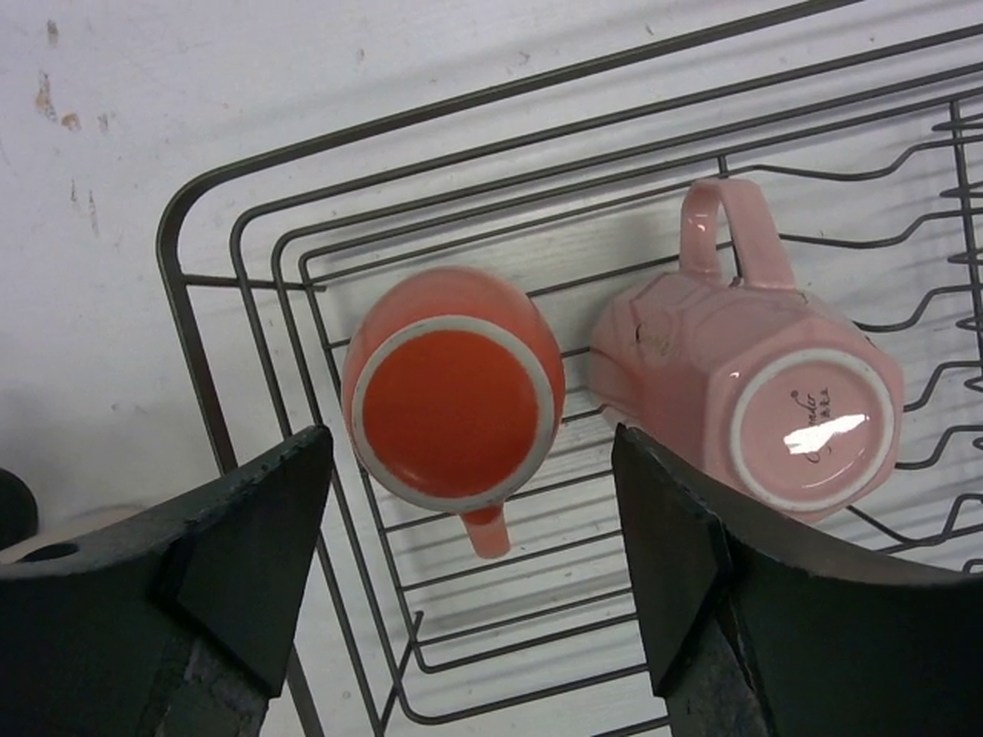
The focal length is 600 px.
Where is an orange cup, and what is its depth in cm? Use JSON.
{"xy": [453, 392], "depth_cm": 17.1}
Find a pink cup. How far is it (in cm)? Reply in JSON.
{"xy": [753, 392], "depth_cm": 16.8}
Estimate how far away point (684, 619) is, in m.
0.094
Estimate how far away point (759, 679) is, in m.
0.067
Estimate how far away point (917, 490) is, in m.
0.320
